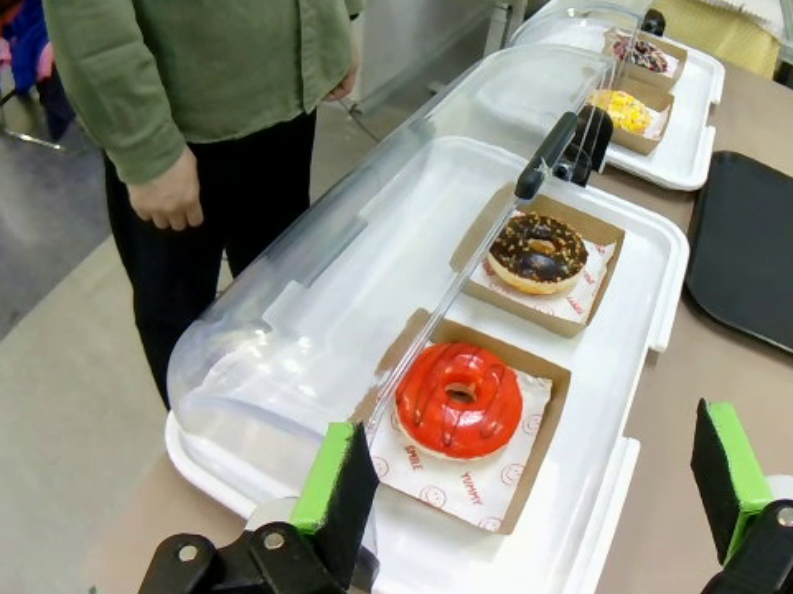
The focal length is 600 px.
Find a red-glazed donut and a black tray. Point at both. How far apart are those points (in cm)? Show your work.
Red-glazed donut: at (459, 398), depth: about 42.6 cm
Black tray: at (785, 271), depth: about 63.6 cm
Gap in the image plane: about 37.6 cm
Depth gap = 63.6 - 42.6 = 21.0 cm
Straight-line distance = sqrt(gap in the image plane^2 + depth gap^2) = sqrt(37.6^2 + 21.0^2) = 43.1 cm
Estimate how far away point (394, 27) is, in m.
2.231
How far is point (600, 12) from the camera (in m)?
0.664
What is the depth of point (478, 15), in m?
2.828
